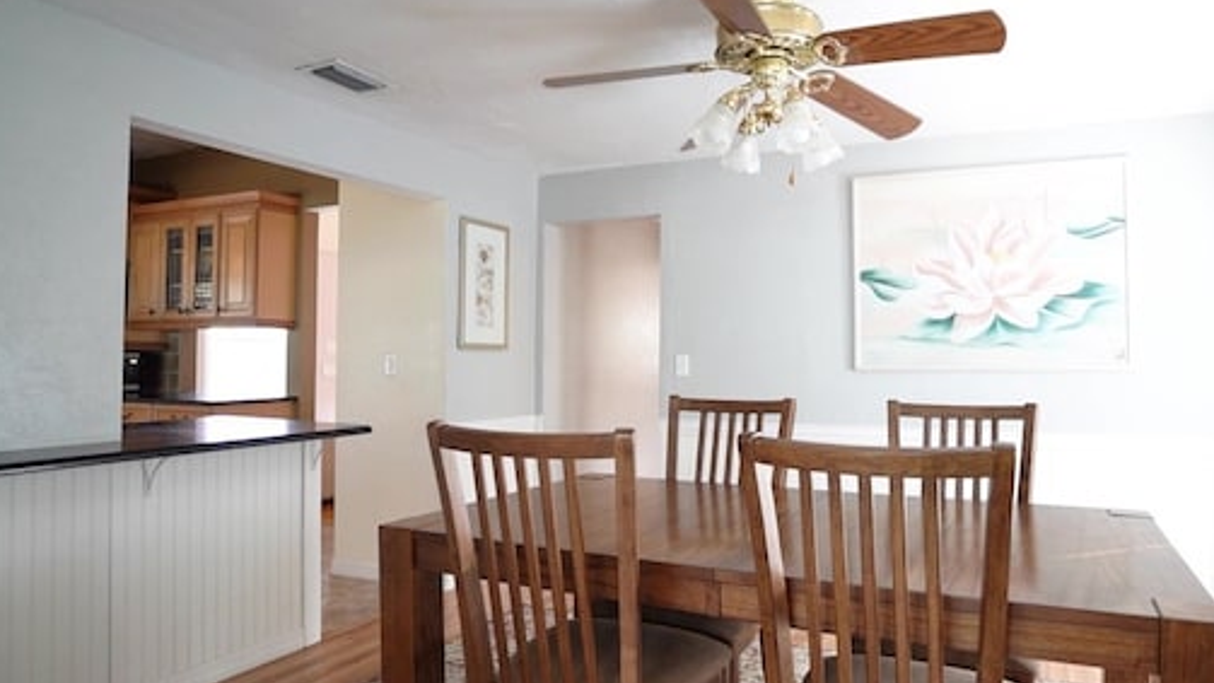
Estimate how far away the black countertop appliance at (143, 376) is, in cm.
521.9
